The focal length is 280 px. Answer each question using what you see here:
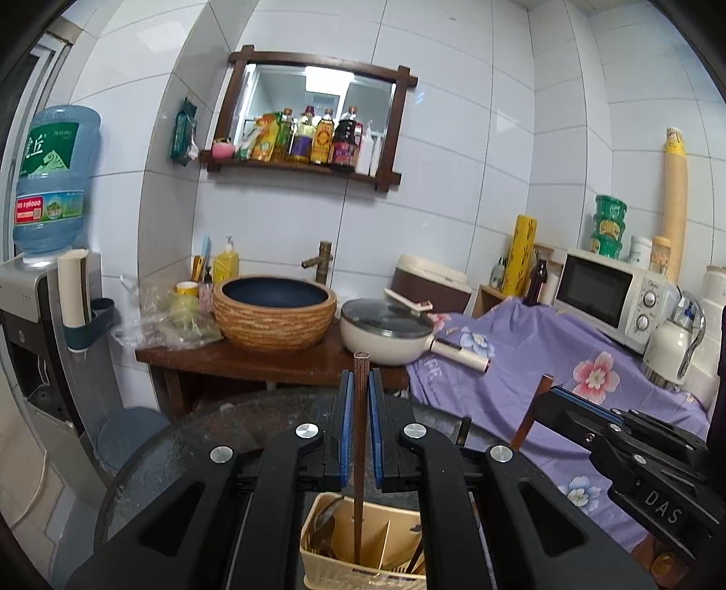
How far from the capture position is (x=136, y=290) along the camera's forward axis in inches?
23.18

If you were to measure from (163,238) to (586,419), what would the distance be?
99.5cm

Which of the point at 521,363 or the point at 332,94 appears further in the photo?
the point at 332,94

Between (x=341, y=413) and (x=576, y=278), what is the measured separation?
1.069 meters

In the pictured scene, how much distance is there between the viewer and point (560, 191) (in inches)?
36.92

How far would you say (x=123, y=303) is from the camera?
0.582 metres

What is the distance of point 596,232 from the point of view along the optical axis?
734mm

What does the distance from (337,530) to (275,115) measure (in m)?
1.119

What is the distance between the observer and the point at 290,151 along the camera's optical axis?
33.55 inches

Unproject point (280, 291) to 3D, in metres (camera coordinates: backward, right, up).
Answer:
(-0.958, -0.291, 0.051)

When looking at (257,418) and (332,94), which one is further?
(332,94)

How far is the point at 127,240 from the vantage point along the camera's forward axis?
54.4 cm

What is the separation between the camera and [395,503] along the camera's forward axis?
1.172 ft

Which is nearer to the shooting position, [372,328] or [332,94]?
[372,328]

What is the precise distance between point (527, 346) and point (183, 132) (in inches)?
51.40

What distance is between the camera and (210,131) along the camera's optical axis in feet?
2.681

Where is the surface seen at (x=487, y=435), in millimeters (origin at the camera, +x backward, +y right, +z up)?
(-534, 282, -294)

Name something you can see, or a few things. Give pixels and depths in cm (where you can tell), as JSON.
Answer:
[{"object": "cream utensil basket", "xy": [337, 564]}, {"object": "water dispenser", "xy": [32, 327]}, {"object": "wooden counter", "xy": [254, 359], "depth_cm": 69.6}, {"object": "white pot", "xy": [386, 341], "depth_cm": 72.6}, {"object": "brown chopstick", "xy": [360, 459]}]
